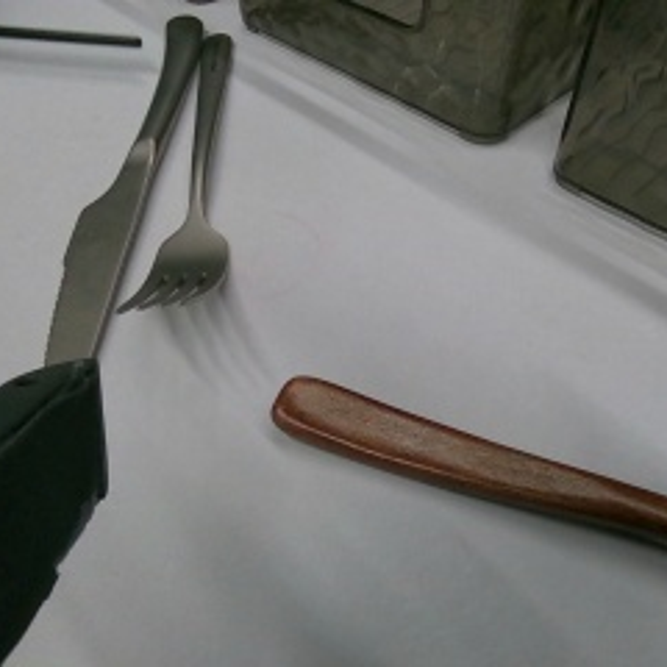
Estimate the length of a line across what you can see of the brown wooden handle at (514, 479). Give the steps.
Actual span ≈ 1.2 cm
Endpoints: (507, 504), (523, 454)
Apparent span = √((523 − 507)² + (504 − 454)²) = 52 px
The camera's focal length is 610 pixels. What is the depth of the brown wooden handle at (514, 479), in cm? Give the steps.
Distance from the camera = focal length × actual span ÷ apparent span = 610 × 1.2 ÷ 52 = 14.1 cm
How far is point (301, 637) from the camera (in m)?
0.121
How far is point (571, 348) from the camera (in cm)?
16.2
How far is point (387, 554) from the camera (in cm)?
13.0
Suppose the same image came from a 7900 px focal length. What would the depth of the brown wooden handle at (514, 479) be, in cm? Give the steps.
Distance from the camera = focal length × actual span ÷ apparent span = 7900 × 1.2 ÷ 52 = 182.3 cm
